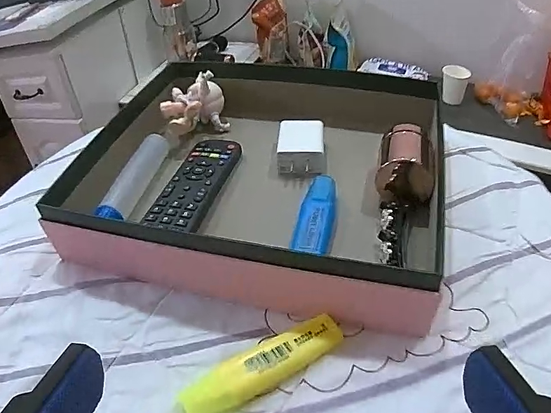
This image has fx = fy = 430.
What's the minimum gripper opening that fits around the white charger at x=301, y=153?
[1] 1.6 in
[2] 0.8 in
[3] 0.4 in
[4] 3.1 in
1
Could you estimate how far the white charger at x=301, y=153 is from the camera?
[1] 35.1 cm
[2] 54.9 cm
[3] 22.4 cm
1
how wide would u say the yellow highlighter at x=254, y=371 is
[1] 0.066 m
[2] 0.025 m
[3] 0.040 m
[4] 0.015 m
2
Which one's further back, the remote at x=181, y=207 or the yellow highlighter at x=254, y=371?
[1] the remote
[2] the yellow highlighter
1
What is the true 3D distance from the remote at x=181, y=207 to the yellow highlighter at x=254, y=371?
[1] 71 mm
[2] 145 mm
2
